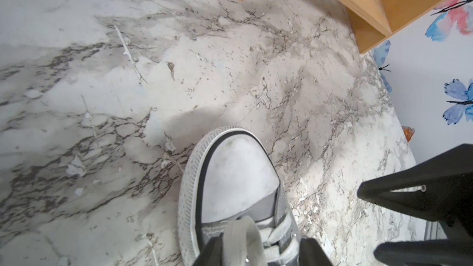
Given the gripper's current pointing direction, how far ahead of the fingertips is the white toe cap at <235, 173>? A rough figure will do. Don't use digits.
Five centimetres

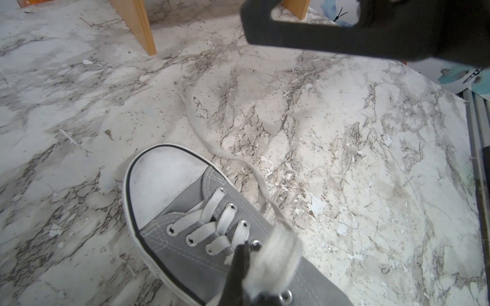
Given the gripper's current pointing direction, how far ahead of the fingertips is the white toe cap at <164, 182>? A rough figure will do. Don't use digits.
Five centimetres

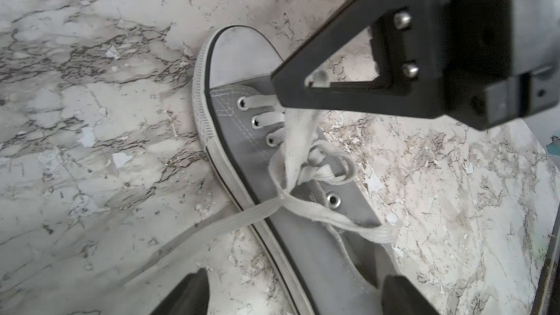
Given the gripper's current pointing direction, how far ahead of the fingertips is the grey sneaker at <306, 235>? A rough figure will do. Don't use digits.
Seven centimetres

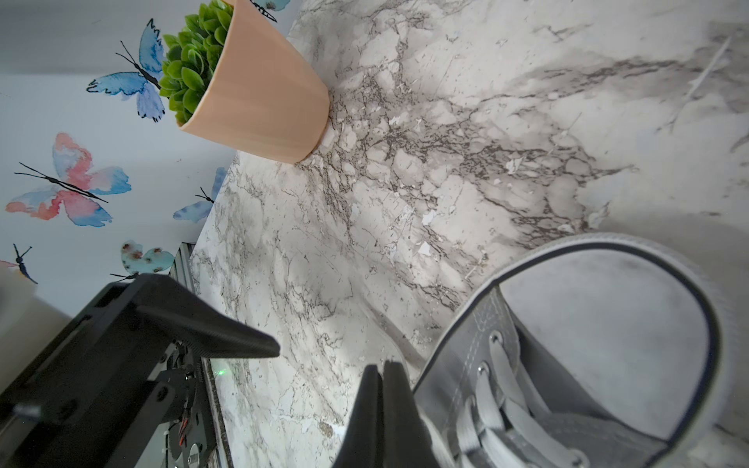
Given the gripper's current pointing direction, how far ahead of the fingertips is the white toe cap at <608, 323>? A rough figure will do. Don't use digits.
One centimetre

